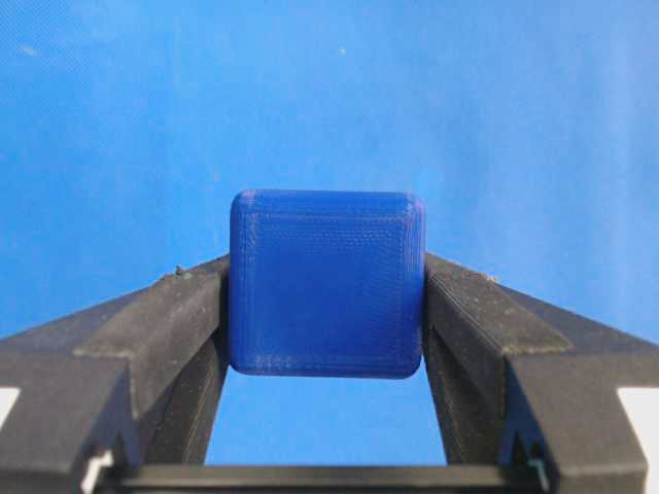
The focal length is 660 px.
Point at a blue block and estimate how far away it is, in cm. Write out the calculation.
Pixel: (326, 283)
Edge pixels: (229, 282), (422, 286)
Apparent size = sqrt((422 - 229)**2 + (286 - 282)**2) = 193 px
Physical size ~ 3.9 cm
Distance from the camera = focal length * physical size / apparent size = 660 * 3.9 / 193 = 13.3 cm
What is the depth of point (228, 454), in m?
0.27
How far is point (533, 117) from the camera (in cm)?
27.1
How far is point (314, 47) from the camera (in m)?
0.27
